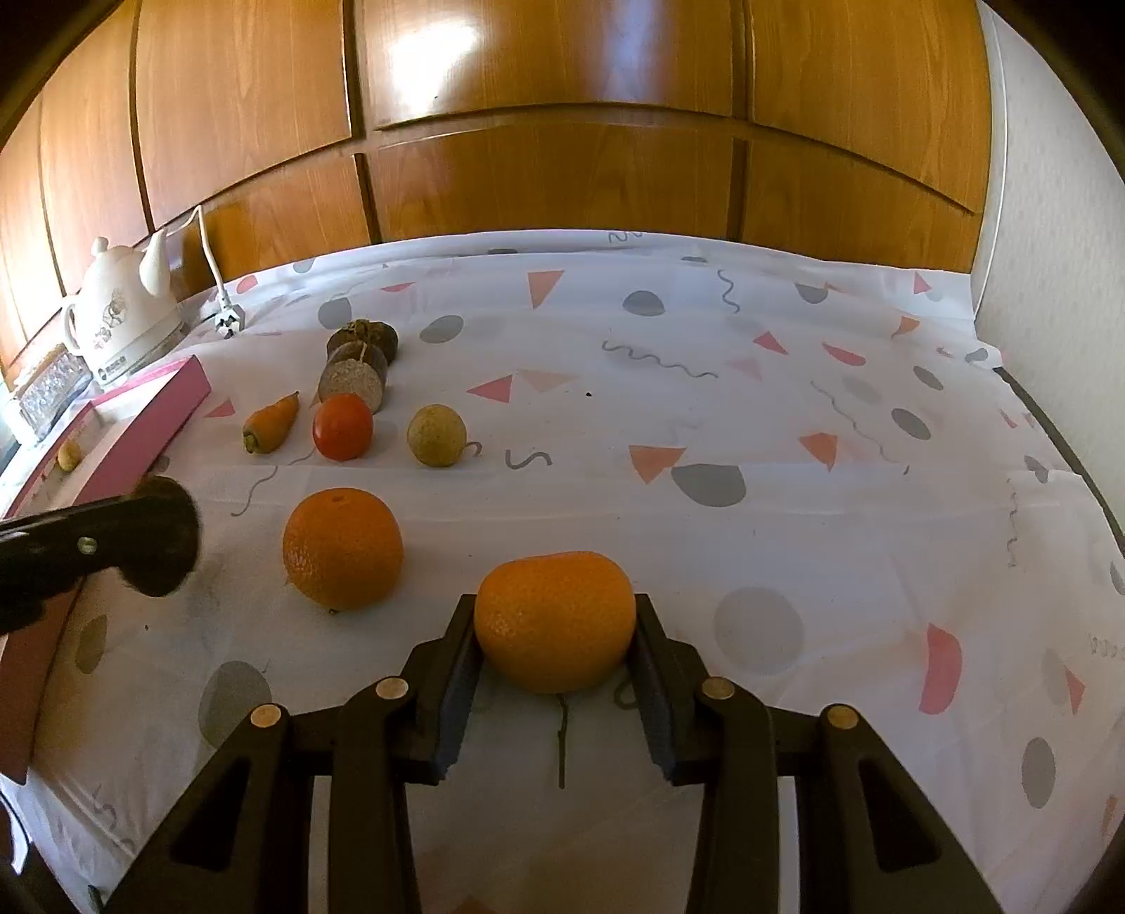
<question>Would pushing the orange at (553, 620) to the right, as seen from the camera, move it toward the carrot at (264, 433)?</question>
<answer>no</answer>
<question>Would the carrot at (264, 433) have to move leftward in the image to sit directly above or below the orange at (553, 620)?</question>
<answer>no</answer>
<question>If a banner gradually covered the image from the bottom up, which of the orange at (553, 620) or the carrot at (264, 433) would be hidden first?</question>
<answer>the orange</answer>
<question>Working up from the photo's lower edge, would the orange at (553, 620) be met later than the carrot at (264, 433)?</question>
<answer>no</answer>
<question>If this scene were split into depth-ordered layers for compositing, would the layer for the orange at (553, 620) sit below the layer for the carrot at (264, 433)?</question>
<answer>no</answer>
